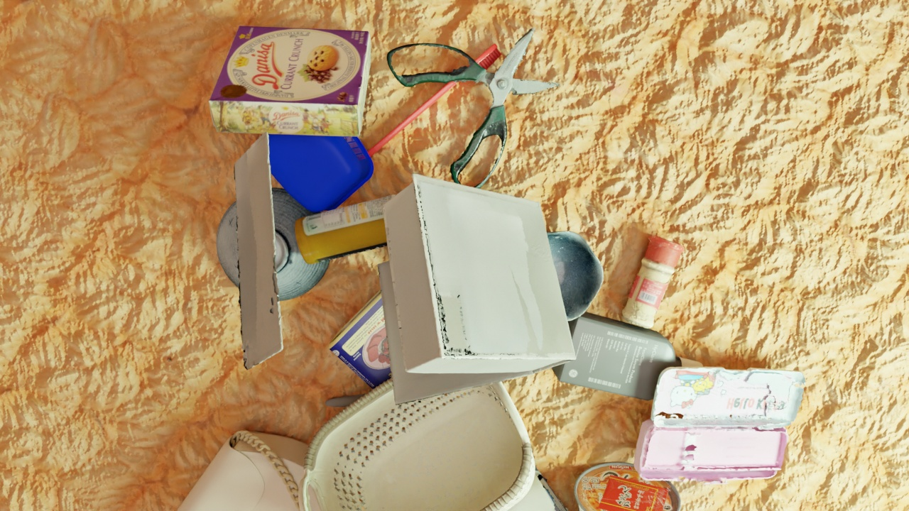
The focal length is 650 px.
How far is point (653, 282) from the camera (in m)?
0.760
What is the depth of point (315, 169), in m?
0.699
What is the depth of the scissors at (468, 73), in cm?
74.1
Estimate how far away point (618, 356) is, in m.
0.771
